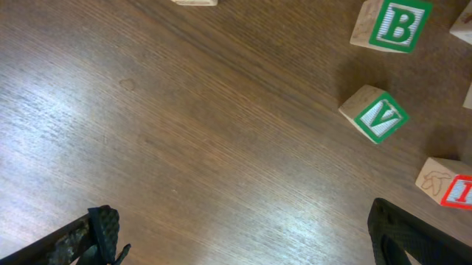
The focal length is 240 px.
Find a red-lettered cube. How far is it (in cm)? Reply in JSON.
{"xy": [450, 183], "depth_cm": 18.9}
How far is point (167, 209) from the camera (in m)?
0.249
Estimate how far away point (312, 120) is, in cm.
20.7
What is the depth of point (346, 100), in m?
0.199
